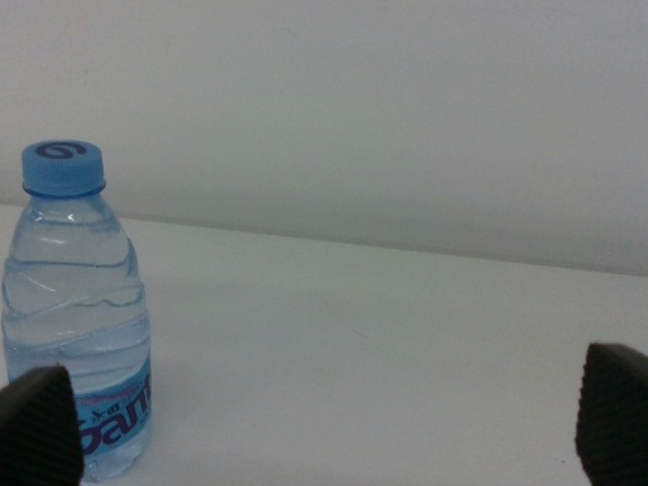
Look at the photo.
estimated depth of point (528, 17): 22.0 inches
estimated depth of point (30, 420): 4.1 inches
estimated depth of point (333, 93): 23.2 inches
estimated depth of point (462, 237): 25.5 inches
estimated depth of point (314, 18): 22.2 inches
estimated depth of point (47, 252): 11.0 inches
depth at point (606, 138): 23.7 inches
